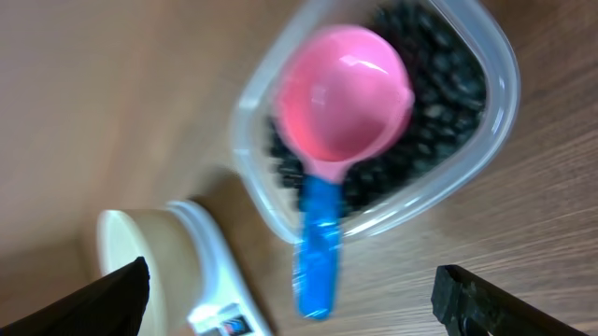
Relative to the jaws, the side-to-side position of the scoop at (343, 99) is 2.8cm right.
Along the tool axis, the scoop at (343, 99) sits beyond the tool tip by 11.4cm.
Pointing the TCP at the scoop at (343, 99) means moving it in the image up.
